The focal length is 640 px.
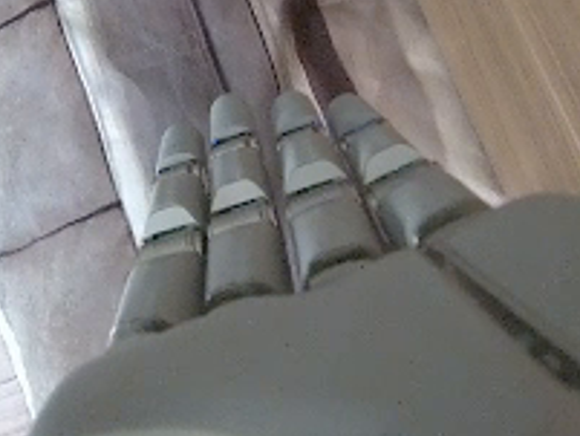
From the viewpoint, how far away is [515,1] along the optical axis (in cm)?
42.0

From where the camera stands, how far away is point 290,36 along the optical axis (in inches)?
22.93

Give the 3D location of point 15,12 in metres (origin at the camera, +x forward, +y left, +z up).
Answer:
(0.545, 0.253, 0.174)

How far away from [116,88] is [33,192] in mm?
116

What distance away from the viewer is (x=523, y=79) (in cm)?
45.2

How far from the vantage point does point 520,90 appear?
469 mm

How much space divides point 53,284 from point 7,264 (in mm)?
51

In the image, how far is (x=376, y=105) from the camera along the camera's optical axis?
591 mm

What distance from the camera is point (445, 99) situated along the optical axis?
59.3cm

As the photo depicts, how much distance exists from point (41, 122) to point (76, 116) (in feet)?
0.115

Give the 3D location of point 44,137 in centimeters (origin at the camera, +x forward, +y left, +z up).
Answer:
(55.2, 22.4, 6.7)

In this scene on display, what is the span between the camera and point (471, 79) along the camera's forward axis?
544mm

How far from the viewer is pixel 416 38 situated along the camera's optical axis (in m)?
0.602

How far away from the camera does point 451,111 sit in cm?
59.2

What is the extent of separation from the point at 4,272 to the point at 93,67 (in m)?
0.188

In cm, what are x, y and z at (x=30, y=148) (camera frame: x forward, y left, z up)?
(55.3, 23.8, 5.8)
